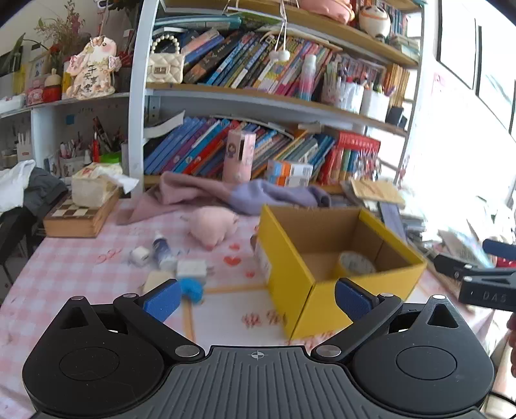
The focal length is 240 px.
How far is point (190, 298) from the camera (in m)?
0.36
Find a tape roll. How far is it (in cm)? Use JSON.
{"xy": [356, 263], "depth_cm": 44.8}
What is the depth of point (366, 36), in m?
0.56
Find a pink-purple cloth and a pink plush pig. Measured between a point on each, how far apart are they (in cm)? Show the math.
Pink-purple cloth: pixel (225, 193), depth ≈ 61.2 cm
Pink plush pig: pixel (212, 225), depth ≈ 47.5 cm
Gap across the image ≈ 8.2 cm
Depth gap = 61.2 − 47.5 = 13.7 cm
Distance = √(gap across the image² + depth gap²) = √(8.2² + 13.7²) = 16.0 cm
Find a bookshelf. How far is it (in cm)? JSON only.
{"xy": [258, 96], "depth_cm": 62.8}
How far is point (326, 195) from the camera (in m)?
0.73
